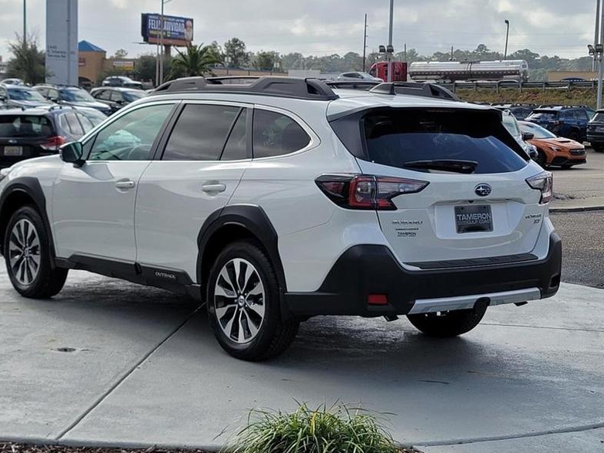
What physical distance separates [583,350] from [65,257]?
417 cm

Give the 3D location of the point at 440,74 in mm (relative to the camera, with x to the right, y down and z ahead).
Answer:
(11506, -12632, 79126)

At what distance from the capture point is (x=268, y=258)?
20.2 feet

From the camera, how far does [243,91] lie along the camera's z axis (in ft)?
22.3

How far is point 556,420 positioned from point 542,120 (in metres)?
34.9

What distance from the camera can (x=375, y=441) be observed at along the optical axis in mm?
4239

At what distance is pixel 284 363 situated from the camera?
642 cm

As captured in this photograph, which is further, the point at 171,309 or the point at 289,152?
the point at 171,309

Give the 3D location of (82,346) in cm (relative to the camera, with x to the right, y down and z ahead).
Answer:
(-156, 85, 669)

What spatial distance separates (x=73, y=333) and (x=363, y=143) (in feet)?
8.98

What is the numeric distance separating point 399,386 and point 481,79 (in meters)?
76.1

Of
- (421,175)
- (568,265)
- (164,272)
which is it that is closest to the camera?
(421,175)

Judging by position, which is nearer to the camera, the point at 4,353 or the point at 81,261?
the point at 4,353

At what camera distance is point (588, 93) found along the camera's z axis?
213 ft

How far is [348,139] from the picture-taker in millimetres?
5920

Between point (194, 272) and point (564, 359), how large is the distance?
2706 mm

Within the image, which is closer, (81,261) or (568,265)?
(81,261)

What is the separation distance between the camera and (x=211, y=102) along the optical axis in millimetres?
6994

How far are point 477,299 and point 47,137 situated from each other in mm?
11818

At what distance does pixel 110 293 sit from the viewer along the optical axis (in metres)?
8.65

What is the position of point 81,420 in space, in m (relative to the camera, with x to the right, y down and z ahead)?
(-1.18, 1.05, 5.07)

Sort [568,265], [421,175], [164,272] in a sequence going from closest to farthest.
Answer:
[421,175] → [164,272] → [568,265]

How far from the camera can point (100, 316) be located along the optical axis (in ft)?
25.2
